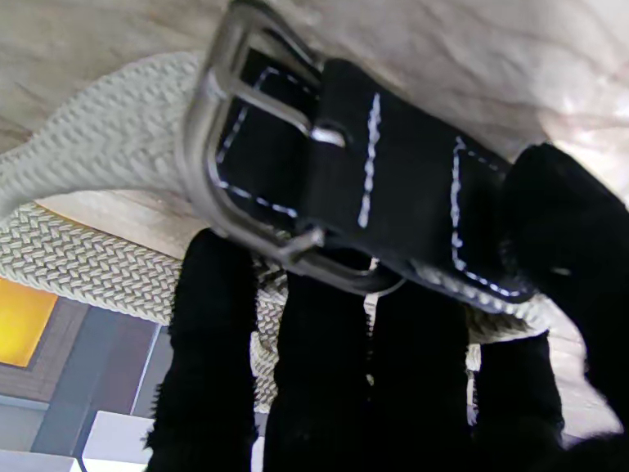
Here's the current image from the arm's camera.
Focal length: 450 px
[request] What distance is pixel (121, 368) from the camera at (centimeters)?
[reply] ~38 centimeters.
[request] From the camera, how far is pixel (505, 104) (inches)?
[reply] ~3 inches.
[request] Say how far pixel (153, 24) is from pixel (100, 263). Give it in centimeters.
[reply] ~12 centimeters.
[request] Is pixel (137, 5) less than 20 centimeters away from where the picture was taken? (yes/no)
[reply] Yes.
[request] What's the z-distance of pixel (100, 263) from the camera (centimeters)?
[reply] ~19 centimeters.
